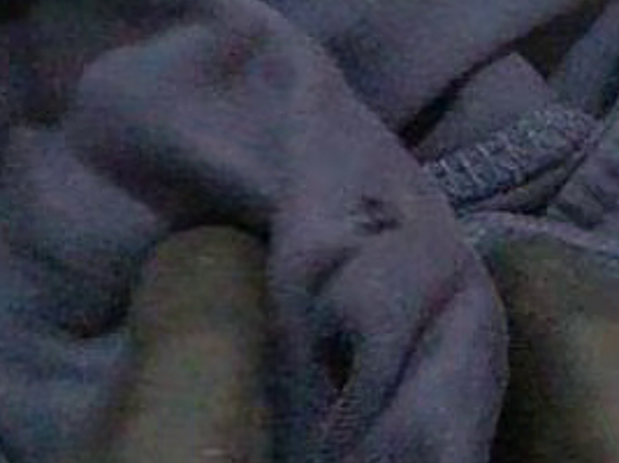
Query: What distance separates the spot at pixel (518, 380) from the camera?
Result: roughly 78 millimeters
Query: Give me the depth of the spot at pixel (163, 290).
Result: roughly 84 millimeters
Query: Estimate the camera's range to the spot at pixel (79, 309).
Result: roughly 100 millimeters
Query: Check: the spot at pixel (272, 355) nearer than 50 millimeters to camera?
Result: no
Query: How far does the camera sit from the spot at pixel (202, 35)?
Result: roughly 99 millimeters
